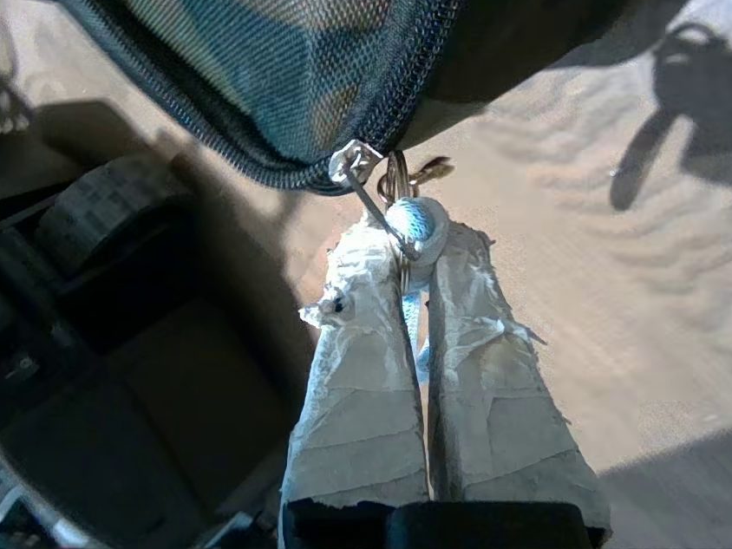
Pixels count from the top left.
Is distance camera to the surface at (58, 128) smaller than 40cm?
No
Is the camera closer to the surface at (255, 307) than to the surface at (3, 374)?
No
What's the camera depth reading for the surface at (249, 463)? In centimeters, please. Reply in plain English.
The surface at (249, 463) lies at roughly 53.9cm from the camera.
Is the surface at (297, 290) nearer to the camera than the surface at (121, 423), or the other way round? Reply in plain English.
From the camera's viewpoint, the closer of the surface at (121, 423) and the surface at (297, 290) is the surface at (121, 423).
